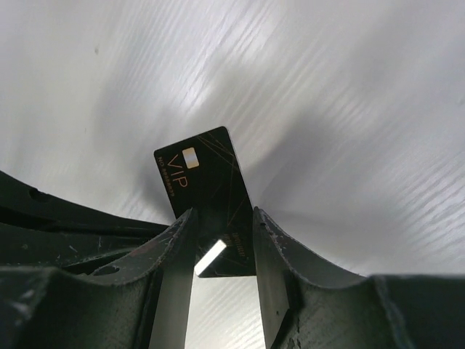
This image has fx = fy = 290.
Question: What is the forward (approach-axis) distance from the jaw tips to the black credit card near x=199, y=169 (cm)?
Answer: Approximately 2.5 cm

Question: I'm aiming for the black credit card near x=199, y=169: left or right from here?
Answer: Left

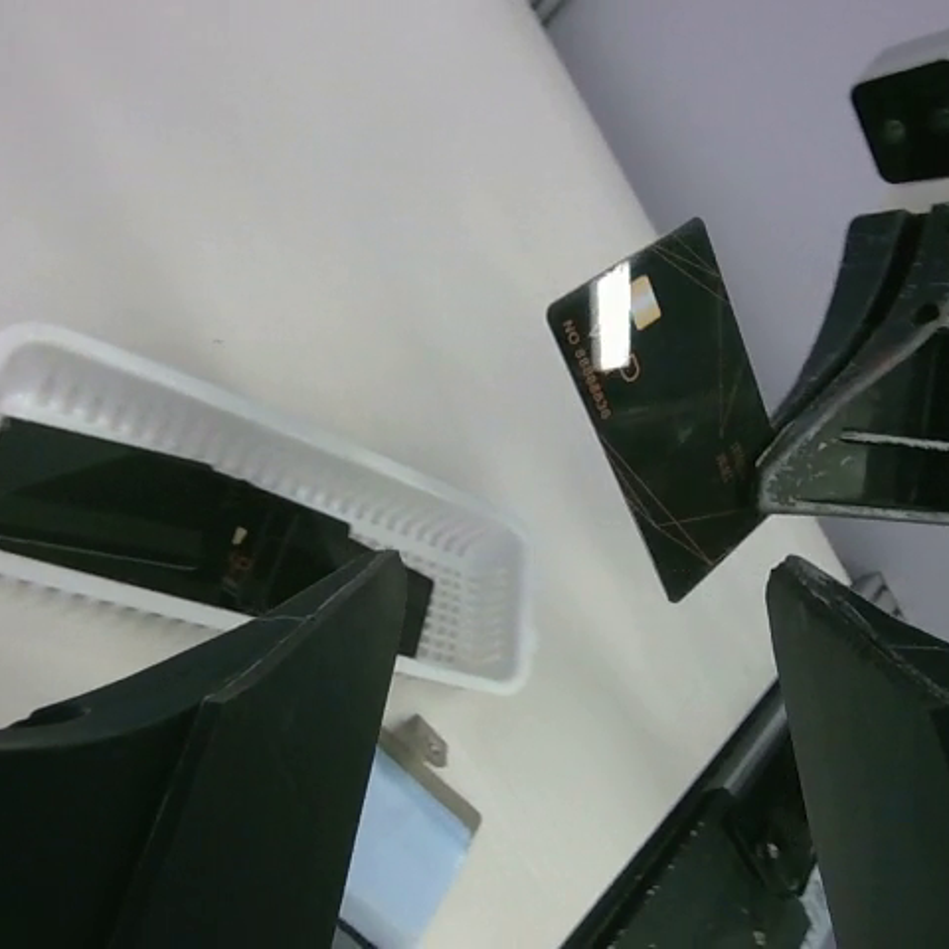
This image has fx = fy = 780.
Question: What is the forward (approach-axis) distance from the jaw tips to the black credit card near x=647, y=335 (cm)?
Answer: Approximately 6.6 cm

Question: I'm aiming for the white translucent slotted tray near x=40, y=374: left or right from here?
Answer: Left

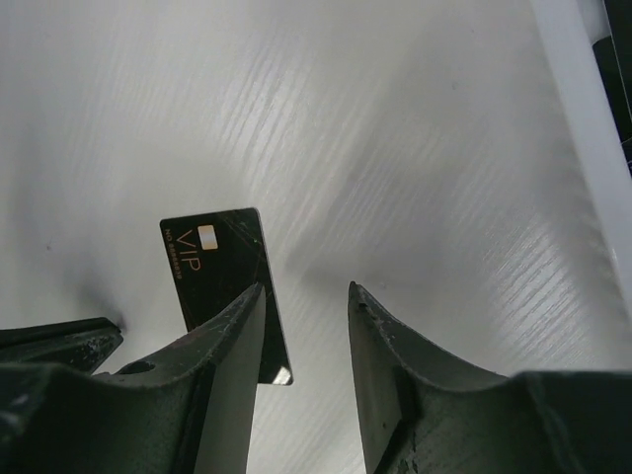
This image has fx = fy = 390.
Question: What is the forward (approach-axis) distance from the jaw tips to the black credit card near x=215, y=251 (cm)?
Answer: Approximately 2.7 cm

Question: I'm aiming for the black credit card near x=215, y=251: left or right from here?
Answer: Left

